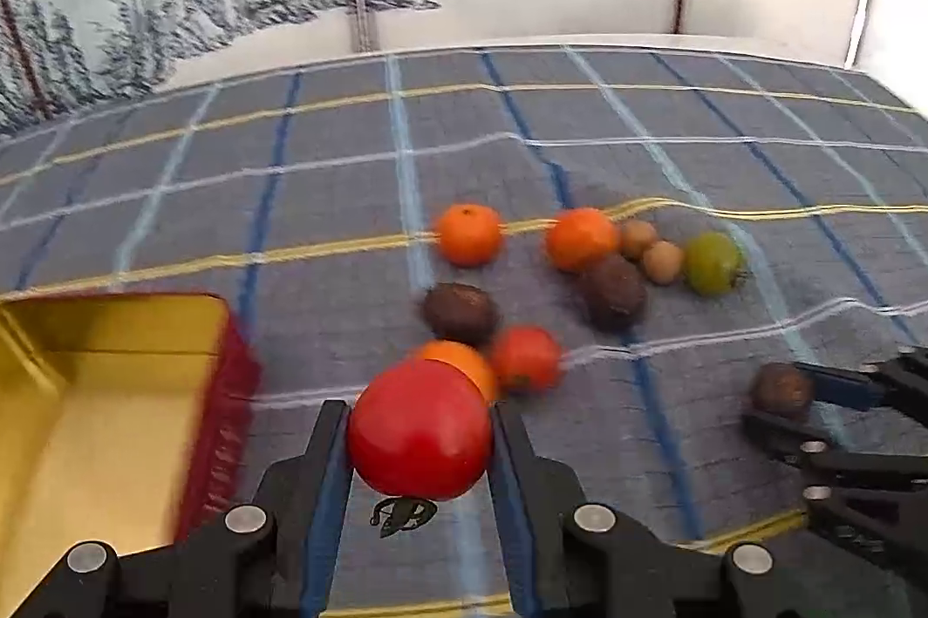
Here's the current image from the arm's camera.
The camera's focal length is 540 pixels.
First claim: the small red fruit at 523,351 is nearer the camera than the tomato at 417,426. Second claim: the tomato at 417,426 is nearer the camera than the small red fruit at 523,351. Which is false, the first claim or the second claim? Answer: The first claim
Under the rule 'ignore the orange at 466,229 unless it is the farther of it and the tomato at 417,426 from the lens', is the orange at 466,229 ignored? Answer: No
